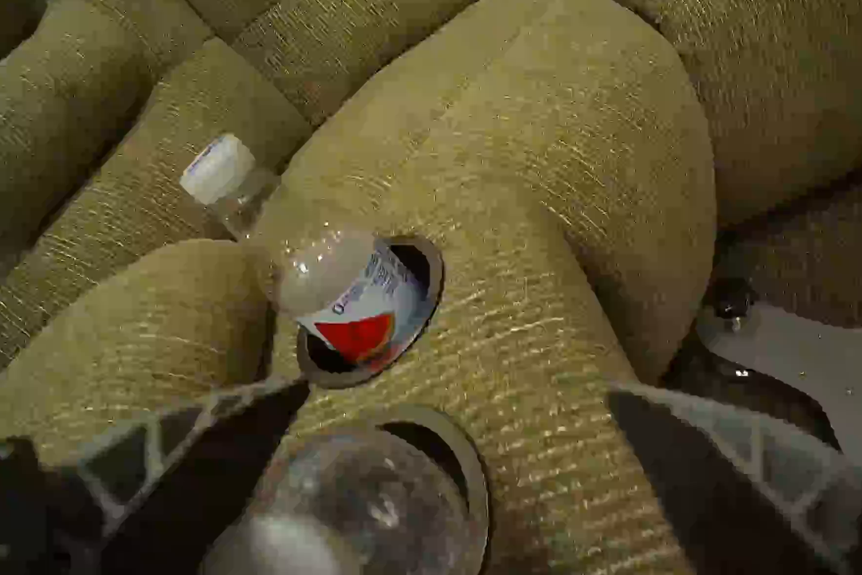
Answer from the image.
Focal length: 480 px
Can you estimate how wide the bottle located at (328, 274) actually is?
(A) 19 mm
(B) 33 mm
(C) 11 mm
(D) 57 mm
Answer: (D)
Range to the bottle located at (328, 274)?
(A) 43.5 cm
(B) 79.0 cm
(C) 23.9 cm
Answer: (C)
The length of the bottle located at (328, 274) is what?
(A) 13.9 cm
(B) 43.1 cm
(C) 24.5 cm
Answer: (A)
